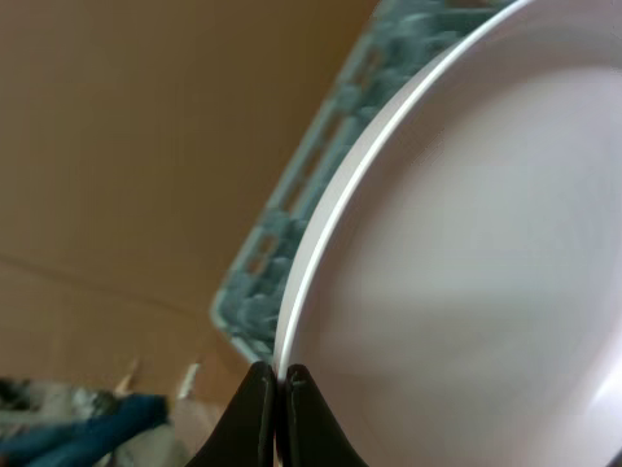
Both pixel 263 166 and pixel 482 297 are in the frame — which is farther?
pixel 263 166

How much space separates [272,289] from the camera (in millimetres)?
596

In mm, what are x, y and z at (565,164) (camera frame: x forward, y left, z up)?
(143, -83, 23)

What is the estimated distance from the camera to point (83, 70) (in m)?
0.429

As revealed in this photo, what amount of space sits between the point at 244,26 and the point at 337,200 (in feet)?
1.688

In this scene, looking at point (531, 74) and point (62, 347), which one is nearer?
point (531, 74)

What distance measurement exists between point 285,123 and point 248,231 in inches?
6.77

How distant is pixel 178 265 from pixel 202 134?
189 millimetres

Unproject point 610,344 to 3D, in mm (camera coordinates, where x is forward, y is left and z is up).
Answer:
(176, -120, -44)

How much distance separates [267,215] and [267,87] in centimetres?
18.0

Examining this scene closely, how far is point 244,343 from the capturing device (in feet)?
1.643

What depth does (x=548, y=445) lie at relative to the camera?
0.558ft

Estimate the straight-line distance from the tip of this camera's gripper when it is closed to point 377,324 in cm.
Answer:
3.9

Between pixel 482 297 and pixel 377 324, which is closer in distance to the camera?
pixel 377 324

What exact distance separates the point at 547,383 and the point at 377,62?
0.485m

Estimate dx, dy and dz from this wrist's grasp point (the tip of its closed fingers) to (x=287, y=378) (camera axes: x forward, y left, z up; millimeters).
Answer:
(-9, -3, 4)

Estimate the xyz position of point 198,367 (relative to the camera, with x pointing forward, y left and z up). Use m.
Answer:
(0.678, 0.185, -0.220)

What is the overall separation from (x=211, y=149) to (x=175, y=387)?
391 mm

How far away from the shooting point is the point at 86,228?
491 millimetres

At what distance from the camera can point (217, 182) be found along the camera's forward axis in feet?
1.913

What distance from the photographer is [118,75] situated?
453 mm

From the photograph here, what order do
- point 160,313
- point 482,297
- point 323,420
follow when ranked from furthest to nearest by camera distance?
point 160,313
point 482,297
point 323,420

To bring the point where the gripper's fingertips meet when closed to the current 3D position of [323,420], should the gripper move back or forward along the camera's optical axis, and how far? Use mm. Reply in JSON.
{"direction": "back", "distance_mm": 27}

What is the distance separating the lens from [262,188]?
637 millimetres

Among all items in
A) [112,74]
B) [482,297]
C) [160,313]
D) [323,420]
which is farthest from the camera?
[160,313]

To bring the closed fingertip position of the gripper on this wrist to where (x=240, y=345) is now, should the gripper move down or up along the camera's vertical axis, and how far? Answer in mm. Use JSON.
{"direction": "down", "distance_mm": 100}

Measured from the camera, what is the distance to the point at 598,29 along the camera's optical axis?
4.74 inches
